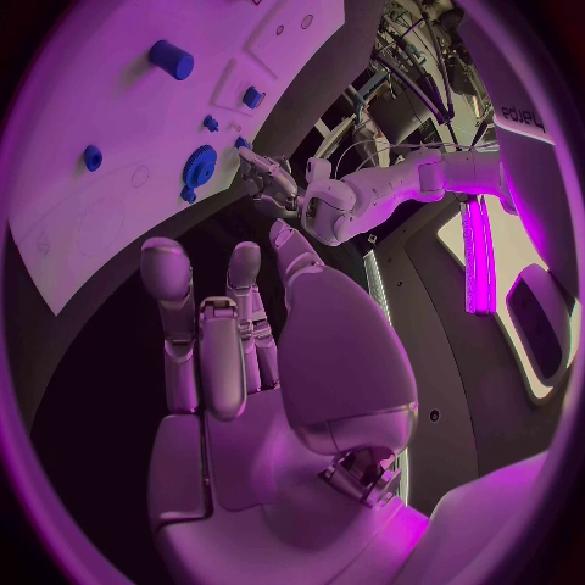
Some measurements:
Question: Need depth of the spot at pixel (393, 272) from the camera. No need to be exact.
Answer: Around 1.9 m.

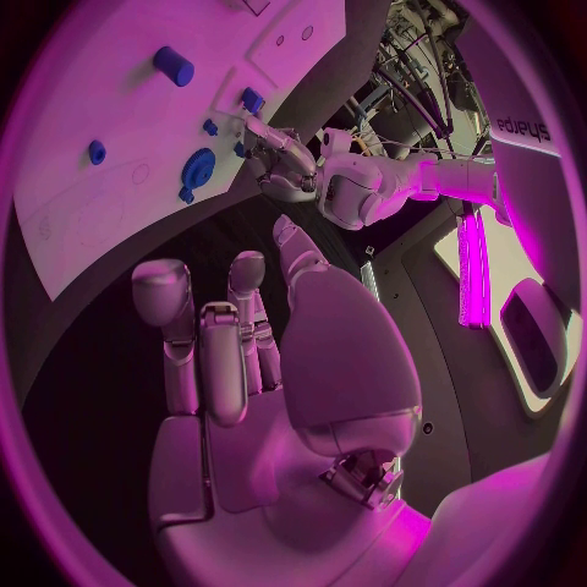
Question: Need depth of the spot at pixel (347, 243) from the camera. No need to be exact.
Answer: Around 2.6 m.

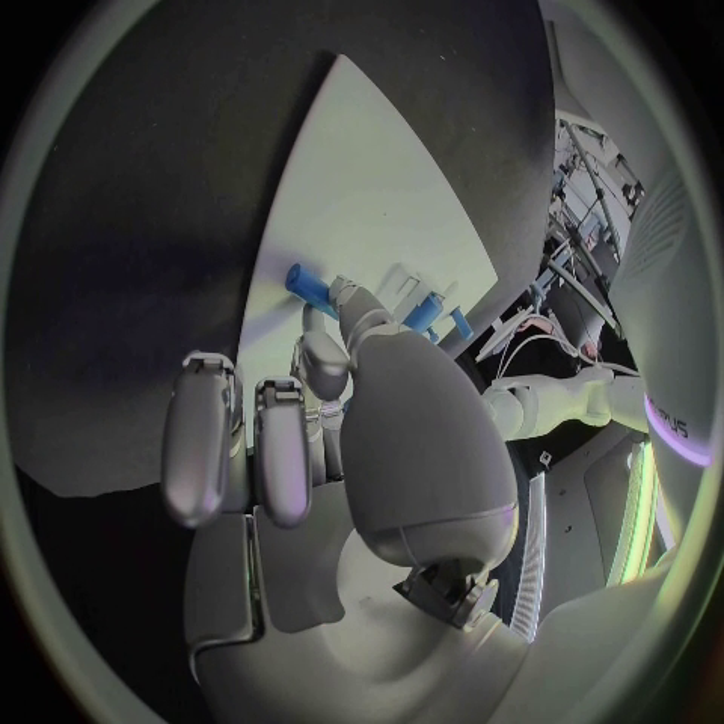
Question: Need depth of the spot at pixel (205, 312) from the camera. No need to be exact.
Answer: Around 0.1 m.

